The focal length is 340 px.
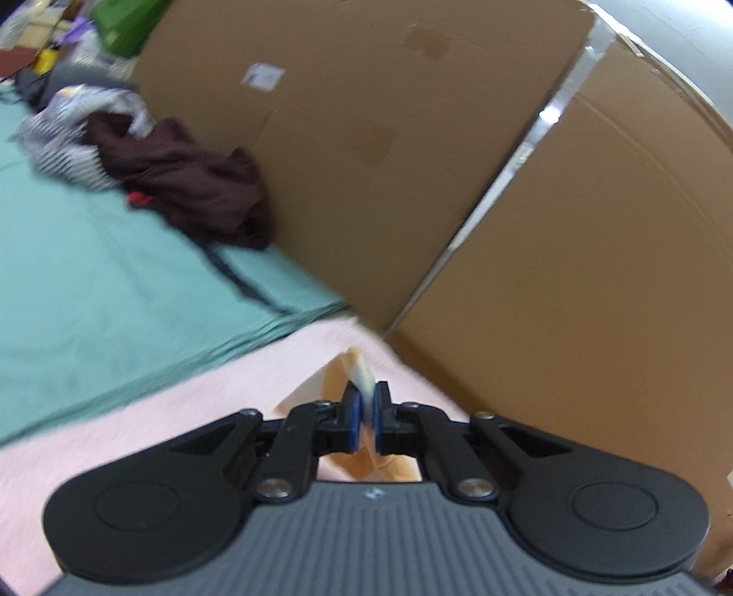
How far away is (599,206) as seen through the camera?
30.7cm

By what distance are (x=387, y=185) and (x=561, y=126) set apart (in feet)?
0.742

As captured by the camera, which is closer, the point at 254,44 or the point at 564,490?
the point at 564,490

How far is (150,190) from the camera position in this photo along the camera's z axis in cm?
34.4

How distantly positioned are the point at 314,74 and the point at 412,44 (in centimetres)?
15.0

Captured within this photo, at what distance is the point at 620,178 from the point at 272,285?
0.420 m

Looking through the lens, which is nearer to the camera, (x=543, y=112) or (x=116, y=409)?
(x=116, y=409)

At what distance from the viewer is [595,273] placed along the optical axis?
0.320 meters

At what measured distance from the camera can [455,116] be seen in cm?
36.0

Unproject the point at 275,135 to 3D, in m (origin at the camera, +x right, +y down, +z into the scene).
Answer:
(-0.150, -0.252, 0.451)

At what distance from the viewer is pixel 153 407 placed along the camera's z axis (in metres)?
0.164

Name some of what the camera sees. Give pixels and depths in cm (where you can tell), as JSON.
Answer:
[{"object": "teal sheet", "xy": [115, 275], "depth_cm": 22.9}, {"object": "pink towel", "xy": [138, 427], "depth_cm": 14.5}, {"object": "crumpled dark maroon garment", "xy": [193, 184], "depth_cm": 34.3}, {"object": "striped shirt", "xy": [69, 138]}]

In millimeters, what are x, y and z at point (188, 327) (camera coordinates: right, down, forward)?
(-150, 18, 243)

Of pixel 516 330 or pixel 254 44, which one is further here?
pixel 254 44

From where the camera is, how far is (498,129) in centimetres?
34.5

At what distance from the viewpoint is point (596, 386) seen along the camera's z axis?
334 millimetres

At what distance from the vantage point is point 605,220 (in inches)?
12.06

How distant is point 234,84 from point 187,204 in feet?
0.965
